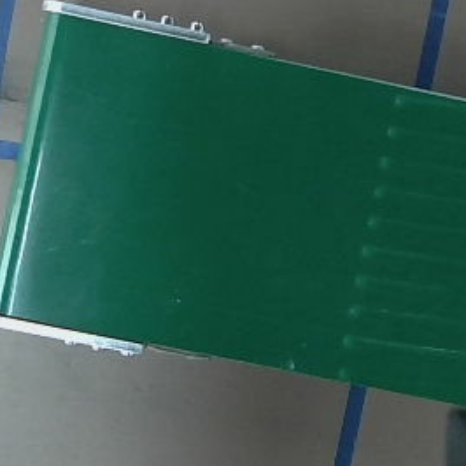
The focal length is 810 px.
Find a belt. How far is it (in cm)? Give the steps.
Pixel: (317, 211)
Endpoints: (335, 379), (391, 85)
Apparent span = sqrt((391 - 335)^2 + (379 - 85)^2) = 299 px
True span ≈ 14.6 cm
Depth = focal length * true span / apparent span = 810 * 14.6 / 299 = 39.6 cm
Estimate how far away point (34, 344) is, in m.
0.47
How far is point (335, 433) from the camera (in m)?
0.47
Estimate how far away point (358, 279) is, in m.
0.40
